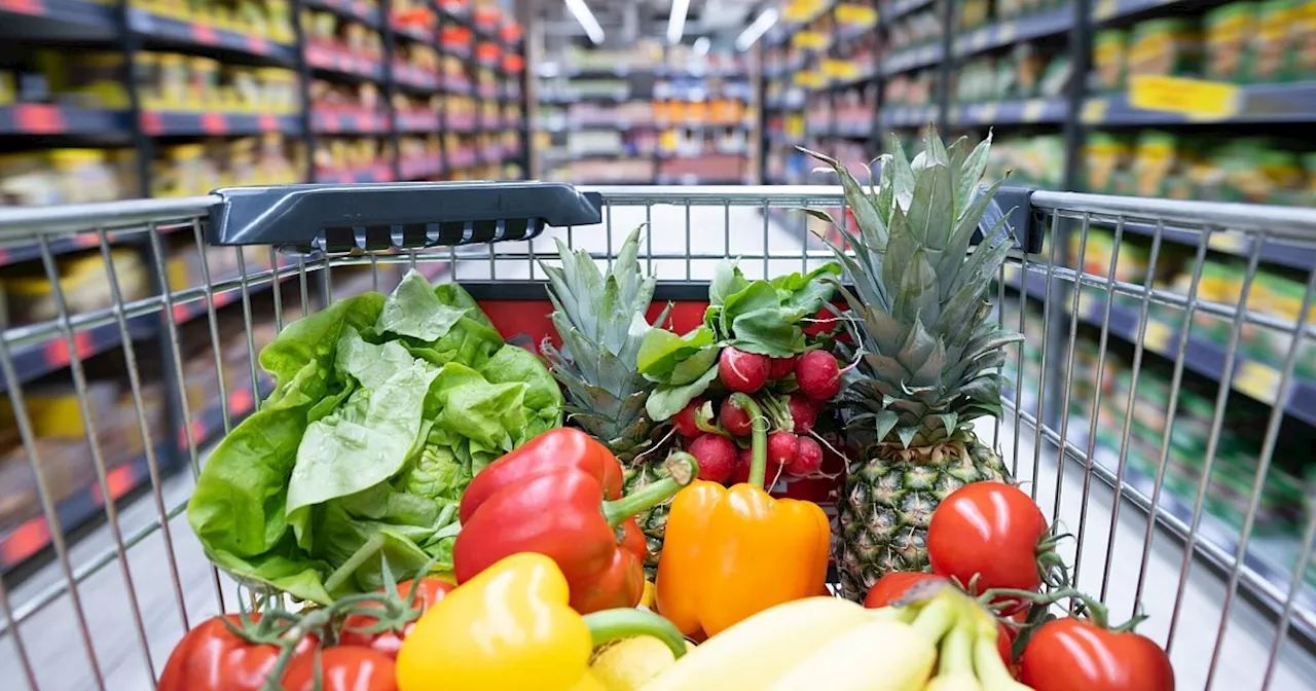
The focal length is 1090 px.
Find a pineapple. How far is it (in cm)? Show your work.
Pixel: (917, 352)
Opposite edges: (863, 596), (934, 131)
Span in the image = sqrt((934 - 863)**2 + (596 - 131)**2) = 470 px
Real span ~ 27.4 cm
Distance = focal length * real span / span in the image = 1090 * 27.4 / 470 = 63.5 cm
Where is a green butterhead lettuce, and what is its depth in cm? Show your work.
Pixel: (367, 442)
Opposite edges: (220, 567), (497, 332)
Span in the image = sqrt((497 - 220)**2 + (567 - 332)**2) = 363 px
Real span ~ 20.7 cm
Distance = focal length * real span / span in the image = 1090 * 20.7 / 363 = 62.2 cm
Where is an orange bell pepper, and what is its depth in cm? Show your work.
Pixel: (737, 546)
Opposite edges: (680, 628), (766, 420)
Span in the image = sqrt((766 - 680)**2 + (628 - 420)**2) = 225 px
Real span ~ 12.3 cm
Distance = focal length * real span / span in the image = 1090 * 12.3 / 225 = 59.6 cm
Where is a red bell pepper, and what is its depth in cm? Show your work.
Pixel: (563, 515)
Opposite edges: (461, 510), (687, 483)
Span in the image = sqrt((687 - 461)**2 + (510 - 483)**2) = 228 px
Real span ~ 11.1 cm
Distance = focal length * real span / span in the image = 1090 * 11.1 / 228 = 53.1 cm
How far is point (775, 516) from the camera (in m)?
0.59
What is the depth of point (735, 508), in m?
0.59
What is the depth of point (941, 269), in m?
0.63
